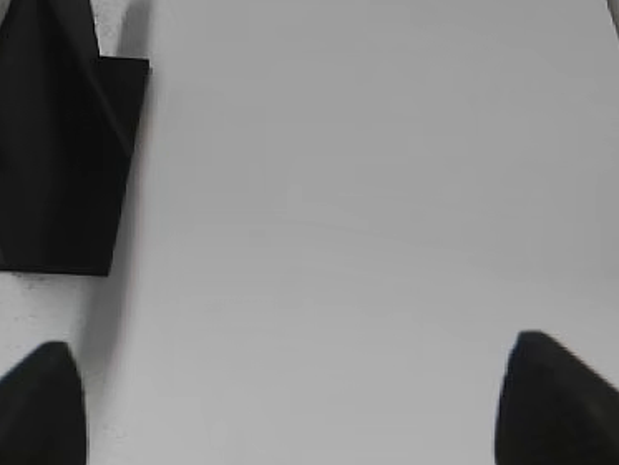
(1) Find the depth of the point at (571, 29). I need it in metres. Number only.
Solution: 0.552
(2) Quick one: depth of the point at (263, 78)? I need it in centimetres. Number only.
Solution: 50.2
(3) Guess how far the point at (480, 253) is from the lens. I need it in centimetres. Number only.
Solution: 43.5
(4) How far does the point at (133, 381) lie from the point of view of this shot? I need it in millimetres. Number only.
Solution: 376
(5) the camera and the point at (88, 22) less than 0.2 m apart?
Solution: no
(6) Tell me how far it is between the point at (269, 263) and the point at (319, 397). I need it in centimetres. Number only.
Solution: 7.9
